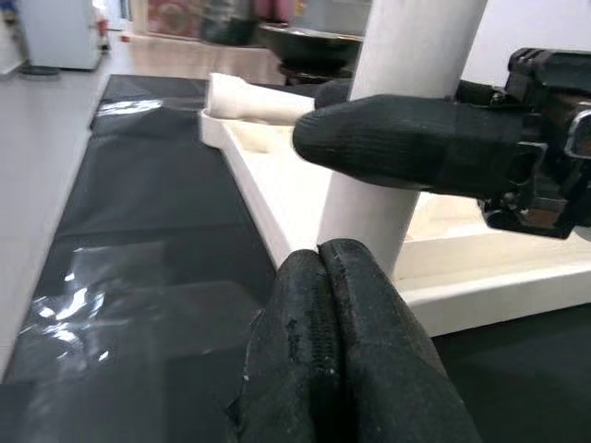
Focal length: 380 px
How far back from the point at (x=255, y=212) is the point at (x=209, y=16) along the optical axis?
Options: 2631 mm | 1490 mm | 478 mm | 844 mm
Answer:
844 mm
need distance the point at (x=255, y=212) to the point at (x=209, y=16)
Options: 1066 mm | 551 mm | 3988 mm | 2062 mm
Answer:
1066 mm
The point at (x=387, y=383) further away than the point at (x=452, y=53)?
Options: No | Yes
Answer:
No
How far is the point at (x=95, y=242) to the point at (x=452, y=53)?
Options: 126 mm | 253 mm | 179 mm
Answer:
253 mm
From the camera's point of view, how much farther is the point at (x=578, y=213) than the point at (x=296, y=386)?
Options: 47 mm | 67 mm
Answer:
47 mm
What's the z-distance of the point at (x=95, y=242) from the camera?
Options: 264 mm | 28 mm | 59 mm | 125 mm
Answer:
264 mm
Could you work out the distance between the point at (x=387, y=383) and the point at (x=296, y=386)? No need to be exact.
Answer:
13 mm.
